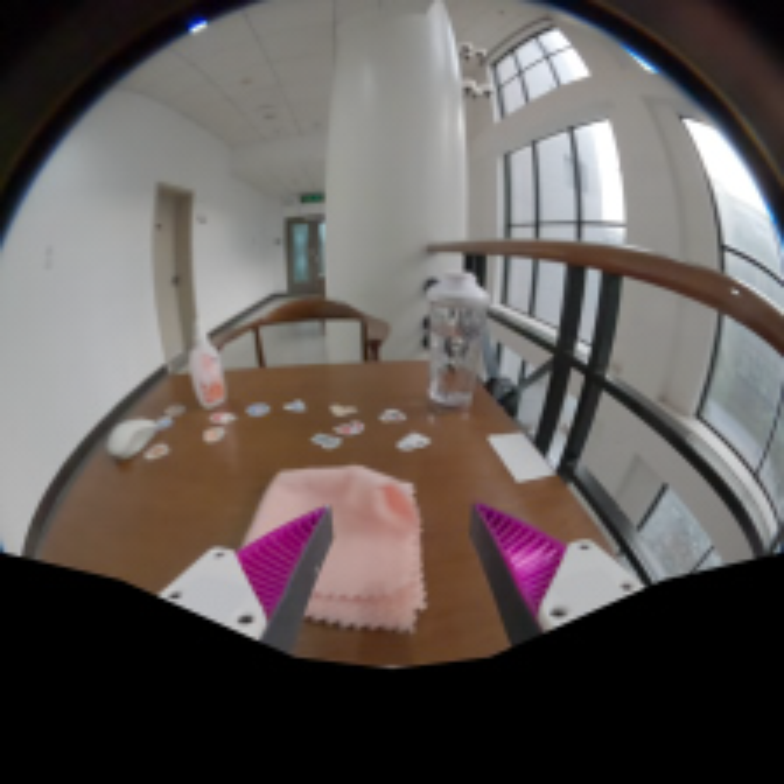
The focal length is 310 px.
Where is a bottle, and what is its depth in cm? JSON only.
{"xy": [460, 306], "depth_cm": 39.3}
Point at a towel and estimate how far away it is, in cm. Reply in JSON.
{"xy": [372, 575], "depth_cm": 20.1}
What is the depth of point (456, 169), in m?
1.330
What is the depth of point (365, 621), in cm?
17.1
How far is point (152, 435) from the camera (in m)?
0.367
